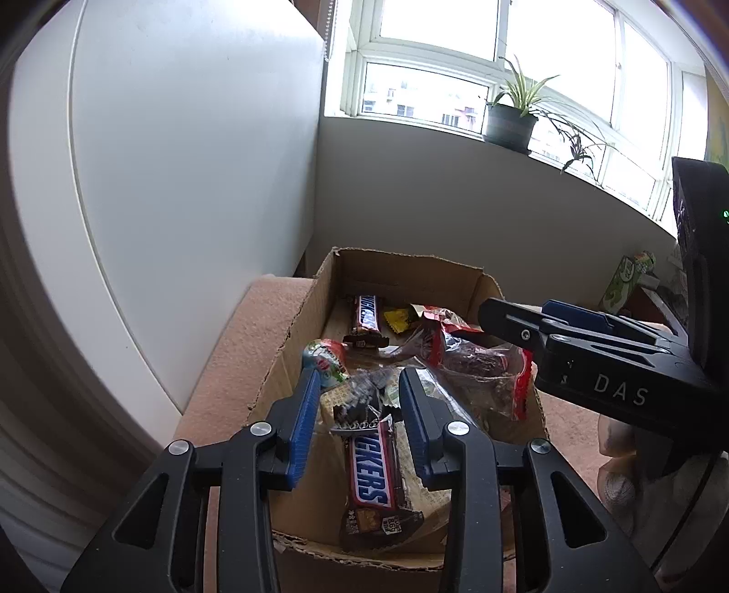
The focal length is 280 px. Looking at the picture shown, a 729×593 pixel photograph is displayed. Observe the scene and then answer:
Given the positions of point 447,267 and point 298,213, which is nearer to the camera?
point 447,267

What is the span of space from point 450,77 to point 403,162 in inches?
36.96

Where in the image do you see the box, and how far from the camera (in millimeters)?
[292,329], 183 millimeters

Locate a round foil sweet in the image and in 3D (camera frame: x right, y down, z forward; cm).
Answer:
[326, 361], at (-2.5, 4.5, 21.1)

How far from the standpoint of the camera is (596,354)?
0.069 m

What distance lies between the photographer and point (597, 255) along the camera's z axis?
0.702 meters

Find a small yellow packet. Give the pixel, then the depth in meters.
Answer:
(401, 319), 0.272 meters

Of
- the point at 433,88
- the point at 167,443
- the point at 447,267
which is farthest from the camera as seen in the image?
the point at 433,88

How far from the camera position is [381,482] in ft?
0.359

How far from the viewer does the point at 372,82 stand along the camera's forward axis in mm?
1063

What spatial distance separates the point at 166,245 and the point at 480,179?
69.7cm

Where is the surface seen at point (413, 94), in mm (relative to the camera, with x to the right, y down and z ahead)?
(272, -1031, 1093)

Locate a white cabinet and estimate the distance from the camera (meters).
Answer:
(182, 160), 0.154 meters

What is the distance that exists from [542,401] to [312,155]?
2.070 feet

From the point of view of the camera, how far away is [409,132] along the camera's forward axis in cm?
56.9

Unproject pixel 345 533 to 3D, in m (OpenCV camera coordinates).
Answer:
(-0.007, 0.107, 0.097)

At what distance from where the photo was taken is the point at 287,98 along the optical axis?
33.3cm

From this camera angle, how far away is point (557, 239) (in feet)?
2.269

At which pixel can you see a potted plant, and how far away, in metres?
[513, 119], 0.515 metres

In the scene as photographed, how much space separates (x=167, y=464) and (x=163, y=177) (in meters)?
0.171

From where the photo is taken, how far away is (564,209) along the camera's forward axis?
63.2 cm

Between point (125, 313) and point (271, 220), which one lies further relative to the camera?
point (271, 220)
